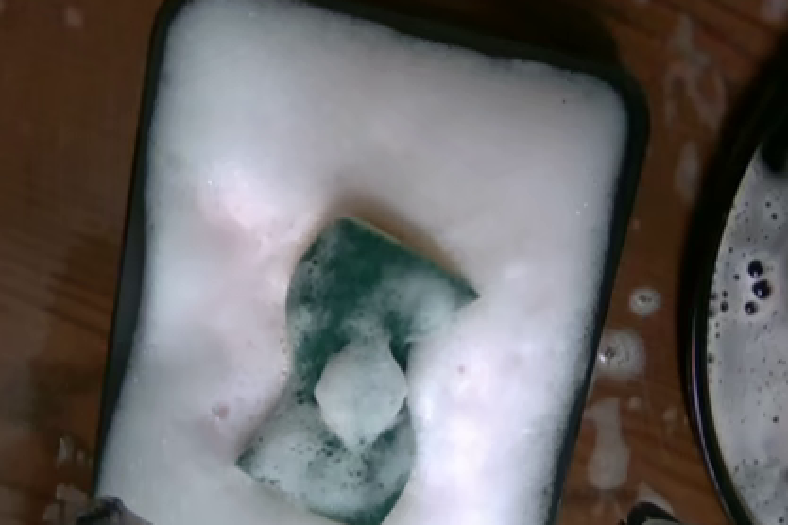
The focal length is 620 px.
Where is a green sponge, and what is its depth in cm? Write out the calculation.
Pixel: (356, 371)
Edges: (302, 506), (399, 244)
Apparent size = √((399 - 302)² + (506 - 244)²) = 279 px
Real size ≈ 11.4 cm
Distance from the camera = focal length · real size / apparent size = 620 · 11.4 / 279 = 25.3 cm
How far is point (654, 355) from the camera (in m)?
0.29
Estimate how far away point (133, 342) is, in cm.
24.1
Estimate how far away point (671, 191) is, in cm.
27.9
